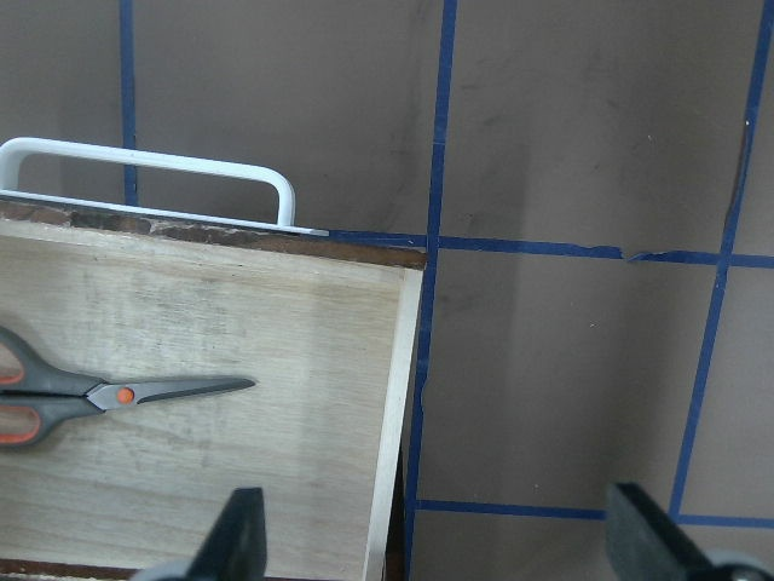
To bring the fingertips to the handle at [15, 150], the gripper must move 212 millimetres to the left, 120 millimetres up and 149 millimetres forward.
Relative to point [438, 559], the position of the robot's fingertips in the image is higher.
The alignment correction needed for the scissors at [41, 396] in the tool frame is 225 millimetres to the left and 22 millimetres down.
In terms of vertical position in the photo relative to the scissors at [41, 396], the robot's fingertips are further down.
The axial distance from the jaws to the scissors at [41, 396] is 179 millimetres.
